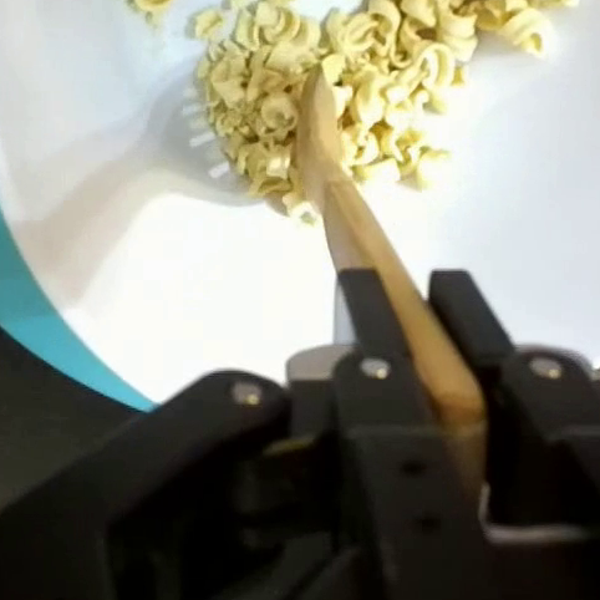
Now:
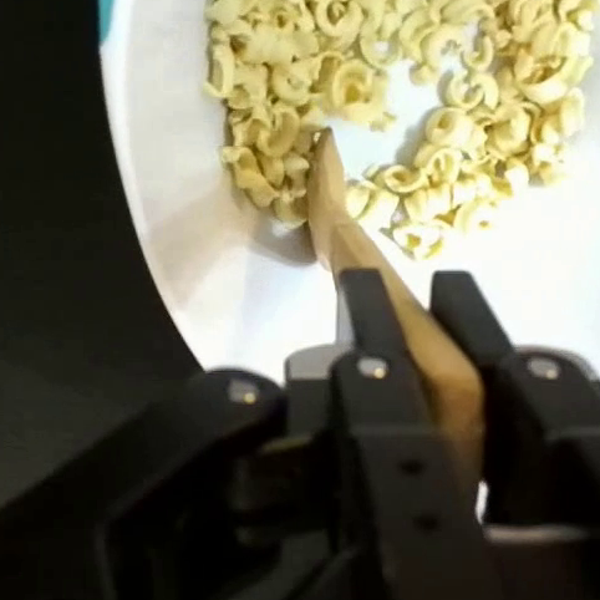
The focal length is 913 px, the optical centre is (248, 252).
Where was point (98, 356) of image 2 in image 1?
out of view
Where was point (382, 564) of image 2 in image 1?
on the gripper
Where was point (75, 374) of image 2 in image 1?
out of view
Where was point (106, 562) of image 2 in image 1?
on the gripper
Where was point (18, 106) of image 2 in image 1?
out of view
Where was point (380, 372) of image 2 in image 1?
on the gripper
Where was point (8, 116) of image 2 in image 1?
out of view
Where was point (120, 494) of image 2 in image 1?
on the gripper
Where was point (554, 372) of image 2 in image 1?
on the gripper
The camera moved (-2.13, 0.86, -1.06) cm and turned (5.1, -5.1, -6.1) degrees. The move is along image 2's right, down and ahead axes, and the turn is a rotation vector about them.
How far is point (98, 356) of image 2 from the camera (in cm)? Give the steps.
Match in image 1: out of view, so can't triangulate
Depth by eye ≈ 44.0 cm
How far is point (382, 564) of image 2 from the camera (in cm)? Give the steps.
Match in image 1: it moves with the camera, so can't triangulate
Depth by eye ≈ 8.3 cm
